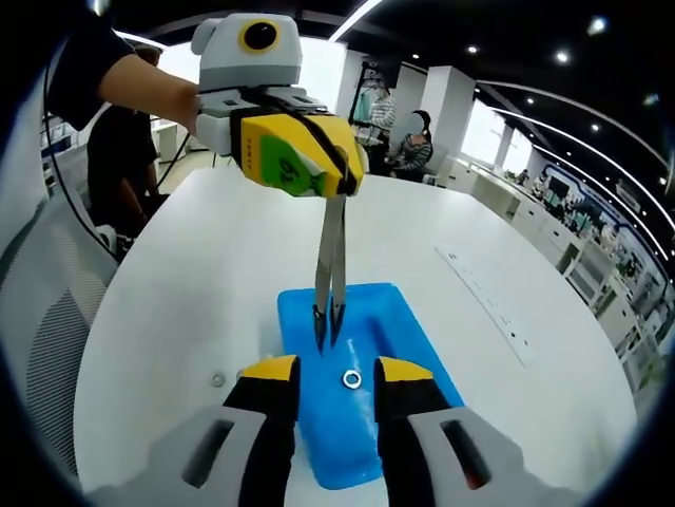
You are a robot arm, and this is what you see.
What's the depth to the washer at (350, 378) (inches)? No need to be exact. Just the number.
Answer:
7
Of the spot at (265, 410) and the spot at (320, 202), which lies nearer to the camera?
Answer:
spot at (265, 410)
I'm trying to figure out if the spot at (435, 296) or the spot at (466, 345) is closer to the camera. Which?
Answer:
spot at (466, 345)
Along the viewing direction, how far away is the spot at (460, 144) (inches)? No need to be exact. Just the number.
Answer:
138
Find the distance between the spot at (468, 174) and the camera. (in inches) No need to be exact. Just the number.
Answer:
102
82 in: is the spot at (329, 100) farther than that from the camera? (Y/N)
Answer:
Y
